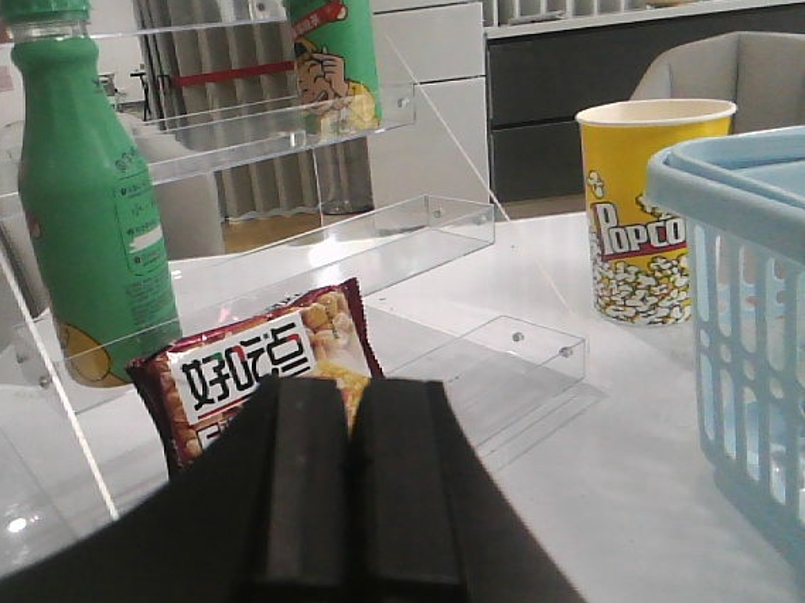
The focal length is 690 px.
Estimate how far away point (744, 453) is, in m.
0.365
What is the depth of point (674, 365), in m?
0.534
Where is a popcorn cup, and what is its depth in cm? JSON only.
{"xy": [640, 262], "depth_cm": 57.8}
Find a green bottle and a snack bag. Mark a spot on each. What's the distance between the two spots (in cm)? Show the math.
Green bottle: at (87, 191), depth ≈ 34.7 cm
Snack bag: at (197, 382), depth ≈ 35.2 cm
Difference in the image plane ≈ 11.0 cm
Depth difference = 35.2 − 34.7 = 0.5 cm
Straight-line distance = √(difference in the image plane² + depth difference²) = √(11.0² + 0.5²) = 11.0 cm
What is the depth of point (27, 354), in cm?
38.1
